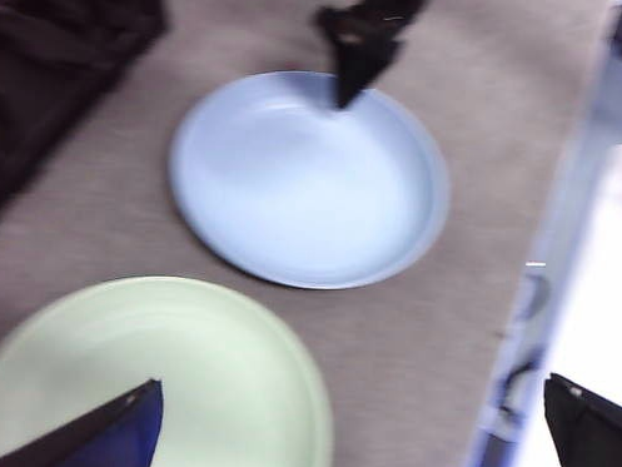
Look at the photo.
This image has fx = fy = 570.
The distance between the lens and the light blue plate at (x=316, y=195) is 44.4 cm.
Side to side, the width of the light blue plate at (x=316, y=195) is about 21.8 cm.
